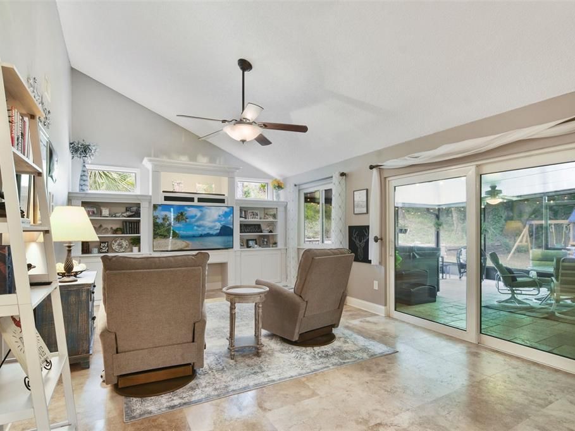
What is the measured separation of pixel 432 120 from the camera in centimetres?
383

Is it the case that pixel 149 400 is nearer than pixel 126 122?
Yes

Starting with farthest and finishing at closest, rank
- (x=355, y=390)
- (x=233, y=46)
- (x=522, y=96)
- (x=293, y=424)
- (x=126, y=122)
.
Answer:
1. (x=126, y=122)
2. (x=233, y=46)
3. (x=522, y=96)
4. (x=355, y=390)
5. (x=293, y=424)

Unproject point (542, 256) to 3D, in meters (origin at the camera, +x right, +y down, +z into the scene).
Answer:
(2.40, 0.38, 3.08)

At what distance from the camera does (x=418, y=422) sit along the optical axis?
2100 mm

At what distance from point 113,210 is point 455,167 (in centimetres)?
546

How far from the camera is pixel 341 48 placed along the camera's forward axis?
3282 mm

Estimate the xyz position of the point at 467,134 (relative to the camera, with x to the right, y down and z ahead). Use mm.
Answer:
(1987, -891, 3639)

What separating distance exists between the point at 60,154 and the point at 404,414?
4737 mm

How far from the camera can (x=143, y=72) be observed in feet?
16.5

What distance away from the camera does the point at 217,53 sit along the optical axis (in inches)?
156

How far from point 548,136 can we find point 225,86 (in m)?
3.75

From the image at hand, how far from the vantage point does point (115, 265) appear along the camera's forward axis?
2.26 metres

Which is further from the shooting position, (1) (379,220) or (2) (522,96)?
(1) (379,220)

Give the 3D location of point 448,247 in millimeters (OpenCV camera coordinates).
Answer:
(1938, 385, 3972)

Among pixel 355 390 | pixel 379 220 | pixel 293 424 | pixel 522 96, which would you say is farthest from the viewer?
pixel 379 220

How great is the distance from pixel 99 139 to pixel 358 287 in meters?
5.11

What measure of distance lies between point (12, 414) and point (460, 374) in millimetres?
2982

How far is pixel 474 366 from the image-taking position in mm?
2957

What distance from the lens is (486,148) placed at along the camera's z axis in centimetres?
330

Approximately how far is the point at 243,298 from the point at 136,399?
3.57ft

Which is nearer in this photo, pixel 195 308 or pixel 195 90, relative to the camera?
pixel 195 308

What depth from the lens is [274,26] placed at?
3280 mm
